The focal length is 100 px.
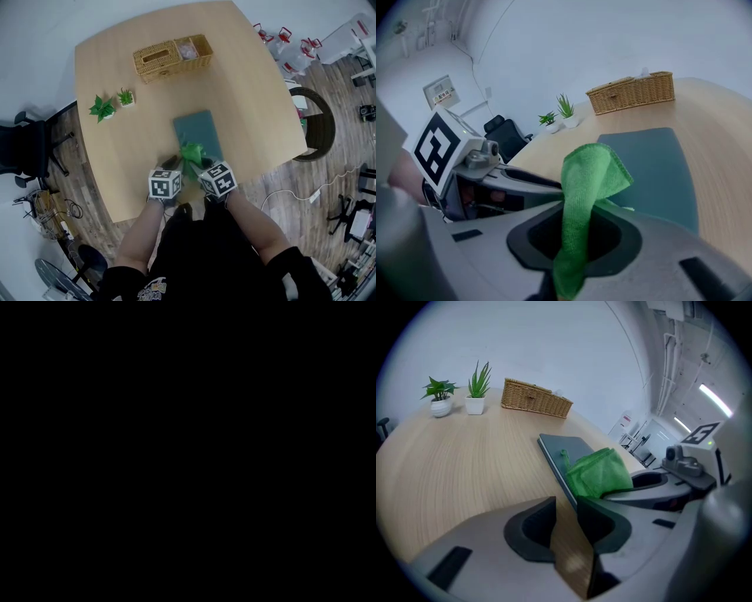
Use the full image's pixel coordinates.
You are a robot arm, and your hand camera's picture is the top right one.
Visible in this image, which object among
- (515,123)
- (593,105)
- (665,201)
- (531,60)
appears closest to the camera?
(665,201)

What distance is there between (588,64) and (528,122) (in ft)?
3.713

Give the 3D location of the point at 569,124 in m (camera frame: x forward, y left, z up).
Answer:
(0.389, -0.019, 0.103)

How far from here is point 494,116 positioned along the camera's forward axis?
162.0cm

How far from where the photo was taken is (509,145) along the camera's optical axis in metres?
1.589

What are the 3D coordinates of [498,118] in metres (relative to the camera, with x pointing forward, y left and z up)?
(1.540, 1.111, 0.525)

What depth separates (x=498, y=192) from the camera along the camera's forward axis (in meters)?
0.095

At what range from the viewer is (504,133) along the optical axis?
61.71 inches

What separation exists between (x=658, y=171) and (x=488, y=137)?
1898mm

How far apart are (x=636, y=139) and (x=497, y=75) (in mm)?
1875

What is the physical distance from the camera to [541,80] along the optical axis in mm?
949

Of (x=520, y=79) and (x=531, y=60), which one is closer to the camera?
(x=531, y=60)

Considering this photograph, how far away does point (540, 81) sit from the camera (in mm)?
958

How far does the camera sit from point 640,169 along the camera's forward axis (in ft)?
0.369

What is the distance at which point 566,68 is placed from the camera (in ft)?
2.506

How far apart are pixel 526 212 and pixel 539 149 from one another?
315 mm

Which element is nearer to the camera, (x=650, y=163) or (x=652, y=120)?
(x=650, y=163)
